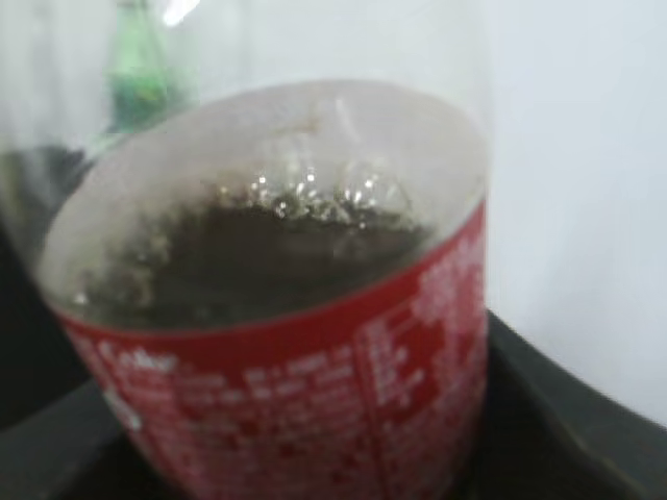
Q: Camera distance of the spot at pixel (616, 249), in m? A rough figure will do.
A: 0.31m
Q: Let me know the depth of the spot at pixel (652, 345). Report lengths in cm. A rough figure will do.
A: 31cm
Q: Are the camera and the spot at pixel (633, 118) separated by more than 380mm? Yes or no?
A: no
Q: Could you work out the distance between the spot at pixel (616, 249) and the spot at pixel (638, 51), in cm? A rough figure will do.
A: 11cm
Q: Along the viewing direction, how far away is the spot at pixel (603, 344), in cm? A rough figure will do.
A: 33cm
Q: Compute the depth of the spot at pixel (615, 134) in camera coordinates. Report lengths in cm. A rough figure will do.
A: 30cm
